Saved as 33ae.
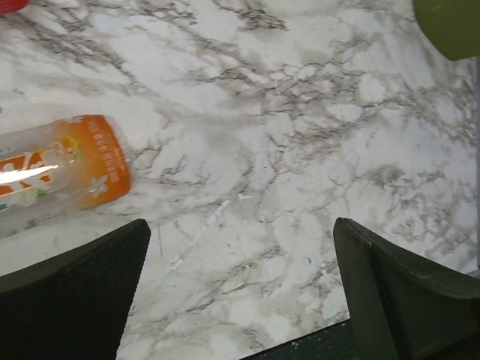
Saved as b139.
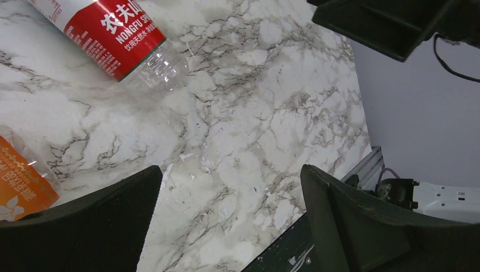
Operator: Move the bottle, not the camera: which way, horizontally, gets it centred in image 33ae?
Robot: Right.
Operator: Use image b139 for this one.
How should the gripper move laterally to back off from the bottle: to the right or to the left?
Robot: Right.
